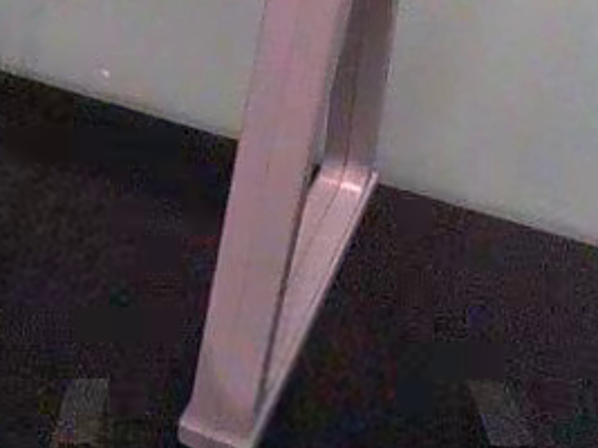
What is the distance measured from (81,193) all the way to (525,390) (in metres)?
0.202

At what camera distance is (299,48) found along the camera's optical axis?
0.772 ft

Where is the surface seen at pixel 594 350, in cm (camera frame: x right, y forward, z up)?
(11.6, 36.1, -4.9)

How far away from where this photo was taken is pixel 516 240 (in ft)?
1.330

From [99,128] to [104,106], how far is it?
0.020 meters

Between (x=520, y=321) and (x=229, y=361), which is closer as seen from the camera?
(x=229, y=361)

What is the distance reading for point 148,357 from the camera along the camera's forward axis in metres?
0.328

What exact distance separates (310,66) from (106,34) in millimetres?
226

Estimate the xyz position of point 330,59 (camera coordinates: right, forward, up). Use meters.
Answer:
(0.008, 0.236, 0.045)

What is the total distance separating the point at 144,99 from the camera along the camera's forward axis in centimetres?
44.9

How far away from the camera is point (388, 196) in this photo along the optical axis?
41.6 cm

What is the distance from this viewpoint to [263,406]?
0.304 meters

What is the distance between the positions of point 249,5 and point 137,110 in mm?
87

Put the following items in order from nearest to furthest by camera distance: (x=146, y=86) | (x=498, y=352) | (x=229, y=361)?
(x=229, y=361)
(x=498, y=352)
(x=146, y=86)

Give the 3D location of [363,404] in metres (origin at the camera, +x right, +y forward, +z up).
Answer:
(0.023, 0.326, -0.064)

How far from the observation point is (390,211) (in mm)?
408

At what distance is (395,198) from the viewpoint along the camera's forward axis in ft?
1.368

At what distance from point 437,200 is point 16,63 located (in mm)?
232

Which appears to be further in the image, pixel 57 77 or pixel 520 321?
pixel 57 77

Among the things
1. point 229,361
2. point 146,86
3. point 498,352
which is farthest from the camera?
point 146,86

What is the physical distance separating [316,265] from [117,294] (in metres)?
0.080

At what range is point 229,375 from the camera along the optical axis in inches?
11.35

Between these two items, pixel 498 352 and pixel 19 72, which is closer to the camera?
pixel 498 352
